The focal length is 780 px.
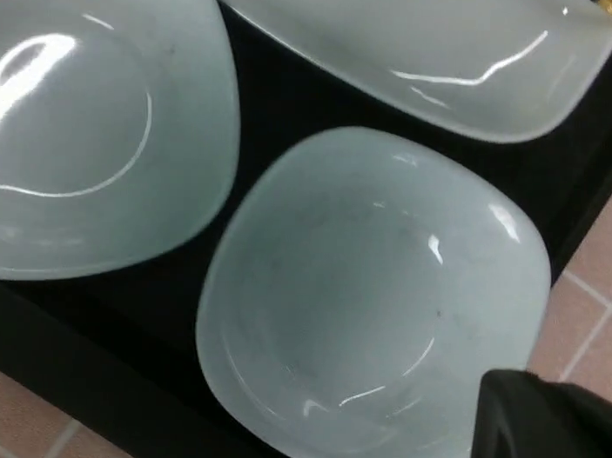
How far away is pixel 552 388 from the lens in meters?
0.111

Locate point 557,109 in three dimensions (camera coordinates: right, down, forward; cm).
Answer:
(9.7, -4.6, 31.4)

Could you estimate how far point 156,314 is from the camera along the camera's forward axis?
0.299 m

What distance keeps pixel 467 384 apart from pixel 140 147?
15.5cm

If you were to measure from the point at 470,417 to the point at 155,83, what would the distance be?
6.86 inches

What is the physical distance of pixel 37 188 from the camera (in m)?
0.282

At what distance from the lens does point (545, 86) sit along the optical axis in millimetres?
321

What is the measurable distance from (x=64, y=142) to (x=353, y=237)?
0.385 ft

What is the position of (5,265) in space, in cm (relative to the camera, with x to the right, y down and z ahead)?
(-10.3, 1.3, 26.3)

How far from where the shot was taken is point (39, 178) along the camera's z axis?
284 mm

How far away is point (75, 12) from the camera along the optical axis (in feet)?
0.946

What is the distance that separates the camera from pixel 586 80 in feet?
1.044

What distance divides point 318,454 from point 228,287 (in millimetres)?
68

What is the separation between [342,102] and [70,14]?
110 millimetres

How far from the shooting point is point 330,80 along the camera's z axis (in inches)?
12.41

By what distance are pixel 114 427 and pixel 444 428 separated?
124mm

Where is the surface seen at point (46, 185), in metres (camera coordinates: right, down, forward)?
(-0.096, -0.016, 0.284)

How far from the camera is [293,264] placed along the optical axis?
1.005 ft
